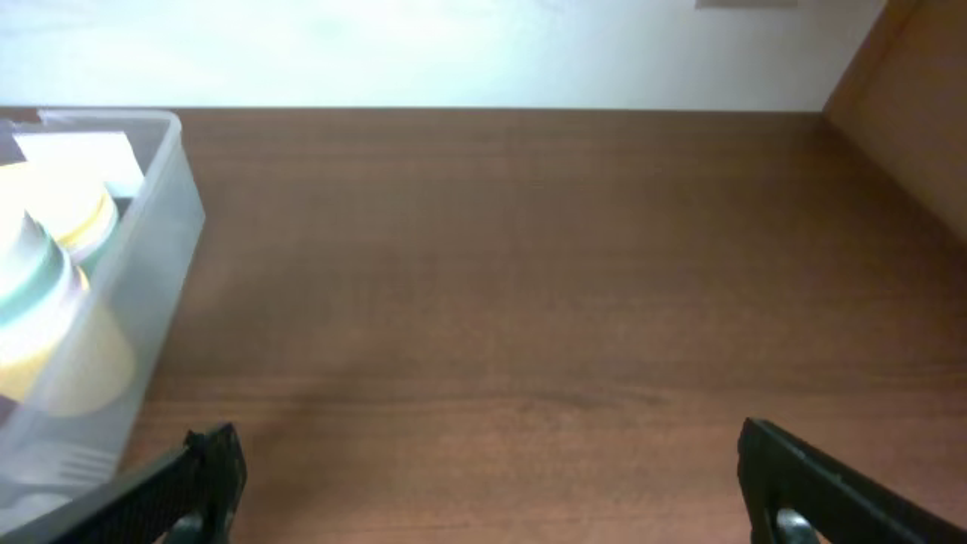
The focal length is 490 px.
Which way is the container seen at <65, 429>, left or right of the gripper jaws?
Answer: left
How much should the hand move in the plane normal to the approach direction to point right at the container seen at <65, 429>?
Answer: left by 22.0 cm, then down by 11.3 cm
